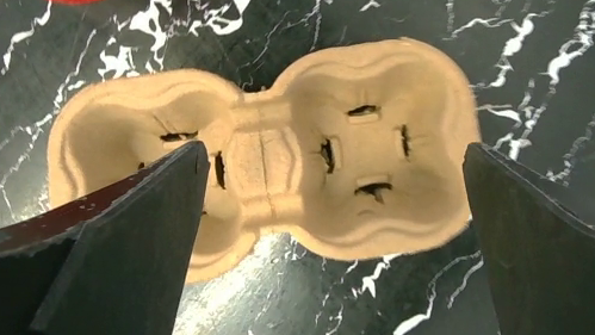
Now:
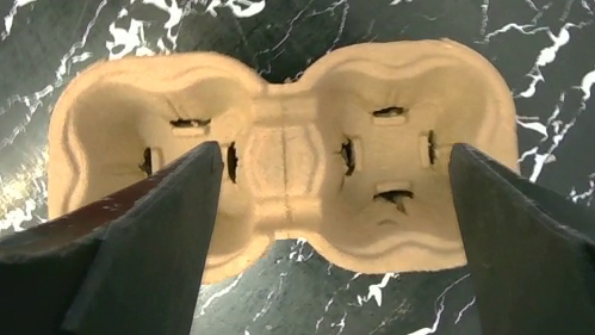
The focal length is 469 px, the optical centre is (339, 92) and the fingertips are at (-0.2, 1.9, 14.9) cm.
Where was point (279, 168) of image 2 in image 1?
[259, 169]
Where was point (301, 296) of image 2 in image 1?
[298, 293]
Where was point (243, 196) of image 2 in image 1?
[232, 200]
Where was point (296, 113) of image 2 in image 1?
[272, 118]
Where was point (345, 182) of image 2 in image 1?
[326, 180]
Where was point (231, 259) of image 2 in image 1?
[222, 257]
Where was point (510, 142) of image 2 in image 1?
[472, 129]
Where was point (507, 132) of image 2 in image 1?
[468, 120]
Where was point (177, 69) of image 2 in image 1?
[159, 87]
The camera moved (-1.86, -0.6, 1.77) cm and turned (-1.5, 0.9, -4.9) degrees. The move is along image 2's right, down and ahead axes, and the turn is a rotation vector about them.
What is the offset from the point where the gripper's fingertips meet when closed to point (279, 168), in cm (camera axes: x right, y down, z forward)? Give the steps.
Match in image 1: (259, 169)
Lens distortion: small
With the camera's turn undone = (259, 169) rotated by (1.5, -0.9, 4.9) degrees = (246, 149)
Shift in x = 246 − 279 = -33 px
Pixels from centre = 246 − 339 = -93 px
Depth = (focal length × move right − pixels from centre × move ahead) / shift = (469 × (-1.86) − (-93) × 1.77) / (-33) = (-872.34 − (-164.61)) / (-33) = -707.73 / (-33) = 21.4 cm
Right of the camera = (x − centre x) × depth / focal length = (279 − 339) × 21.4 / 469 = -2.7 cm
Down from the camera = (y − centre y) × depth / focal length = (168 − 92) × 21.4 / 469 = 3.5 cm
From the fingertips = (right, down, depth) − fingertips = (-2.7, 3.5, 21.4) − (-0.2, 1.9, 14.9) = (-2.5, 1.6, 6.5) cm
Between the fingers? no
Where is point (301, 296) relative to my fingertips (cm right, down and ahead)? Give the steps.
Match in image 1: (298, 293)
Lens distortion: small
With the camera's turn undone = (298, 293) rotated by (1.5, -0.9, 4.9) degrees = (275, 274)
Shift in x = 275 − 301 = -26 px
Pixels from centre = 275 − 339 = -64 px
Depth = (focal length × move right − pixels from centre × move ahead) / shift = (469 × (-1.86) − (-64) × 1.77) / (-26) = (-872.34 − (-113.28)) / (-26) = -759.06 / (-26) = 29.2 cm
Right of the camera = (x − centre x) × depth / focal length = (301 − 339) × 29.2 / 469 = -2.4 cm
Down from the camera = (y − centre y) × depth / focal length = (296 − 92) × 29.2 / 469 = 12.7 cm
From the fingertips = (right, down, depth) − fingertips = (-2.4, 12.7, 29.2) − (-0.2, 1.9, 14.9) = (-2.2, 10.8, 14.3) cm
Between the fingers? no
